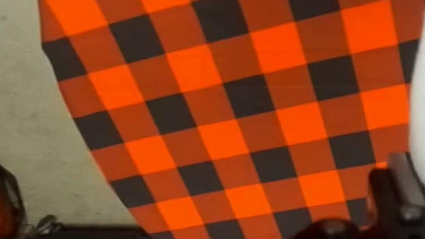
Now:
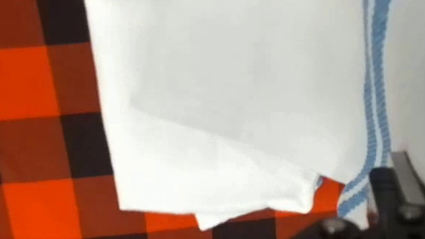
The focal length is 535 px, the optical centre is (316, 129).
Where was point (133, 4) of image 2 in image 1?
out of view
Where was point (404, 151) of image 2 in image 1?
moved
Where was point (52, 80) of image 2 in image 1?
out of view
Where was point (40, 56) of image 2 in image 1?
out of view
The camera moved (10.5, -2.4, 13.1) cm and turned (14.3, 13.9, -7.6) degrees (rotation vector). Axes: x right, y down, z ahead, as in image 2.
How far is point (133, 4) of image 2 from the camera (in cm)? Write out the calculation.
Same point in image 1: out of view, so can't triangulate
Depth ~ 26.8 cm
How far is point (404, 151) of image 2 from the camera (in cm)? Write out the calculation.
Same point in image 1: it moved, so can't triangulate
Depth ~ 17.4 cm
